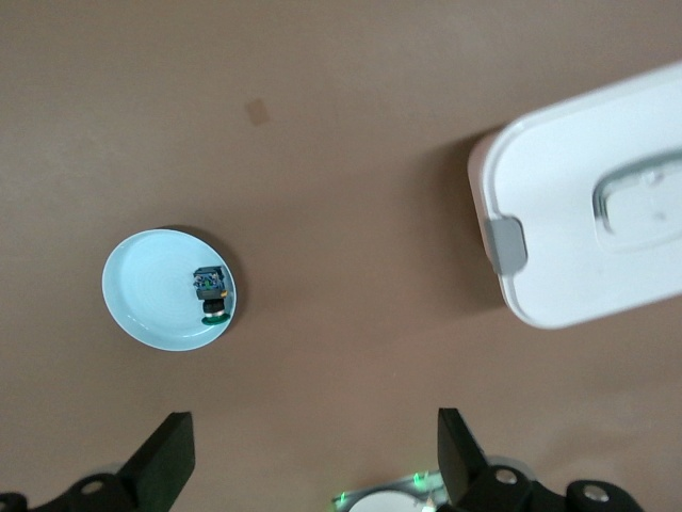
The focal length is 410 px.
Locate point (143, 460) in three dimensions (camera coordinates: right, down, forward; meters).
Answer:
(-0.057, 0.056, 0.116)

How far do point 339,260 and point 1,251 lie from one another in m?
0.469

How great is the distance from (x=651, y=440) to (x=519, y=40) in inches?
27.05

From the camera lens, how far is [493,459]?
70.6cm

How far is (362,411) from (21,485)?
59.3cm

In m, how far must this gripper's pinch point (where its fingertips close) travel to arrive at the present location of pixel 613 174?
0.396

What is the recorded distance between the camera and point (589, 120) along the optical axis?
0.389 m

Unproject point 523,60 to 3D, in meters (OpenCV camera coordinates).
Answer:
(0.223, -0.249, 0.509)

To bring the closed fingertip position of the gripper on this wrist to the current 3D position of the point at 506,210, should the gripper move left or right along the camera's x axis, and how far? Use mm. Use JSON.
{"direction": "right", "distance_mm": 173}

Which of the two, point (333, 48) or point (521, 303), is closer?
point (521, 303)

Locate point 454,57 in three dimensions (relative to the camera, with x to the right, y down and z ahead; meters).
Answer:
(0.136, -0.251, 0.506)

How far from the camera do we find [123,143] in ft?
1.728

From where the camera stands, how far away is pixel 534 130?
39.0cm

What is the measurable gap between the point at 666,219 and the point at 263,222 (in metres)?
0.465

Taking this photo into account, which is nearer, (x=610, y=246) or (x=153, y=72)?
(x=610, y=246)

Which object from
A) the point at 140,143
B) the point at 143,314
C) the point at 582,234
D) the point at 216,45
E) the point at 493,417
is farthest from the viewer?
the point at 493,417

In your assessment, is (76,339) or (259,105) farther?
(76,339)

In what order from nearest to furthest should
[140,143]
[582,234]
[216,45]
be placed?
[582,234]
[216,45]
[140,143]

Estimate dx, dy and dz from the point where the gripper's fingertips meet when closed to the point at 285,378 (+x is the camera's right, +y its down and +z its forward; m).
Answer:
(-0.082, 0.121, 0.480)

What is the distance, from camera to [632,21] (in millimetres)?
499

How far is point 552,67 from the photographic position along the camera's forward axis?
20.18 inches

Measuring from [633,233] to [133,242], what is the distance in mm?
605

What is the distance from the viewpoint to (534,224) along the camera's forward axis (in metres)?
0.420

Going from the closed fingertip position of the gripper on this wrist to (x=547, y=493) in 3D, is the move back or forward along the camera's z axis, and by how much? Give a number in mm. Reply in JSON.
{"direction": "back", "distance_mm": 60}

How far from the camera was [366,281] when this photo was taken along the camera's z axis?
597mm

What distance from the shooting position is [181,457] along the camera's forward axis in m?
0.139

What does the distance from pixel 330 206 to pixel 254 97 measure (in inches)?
6.59
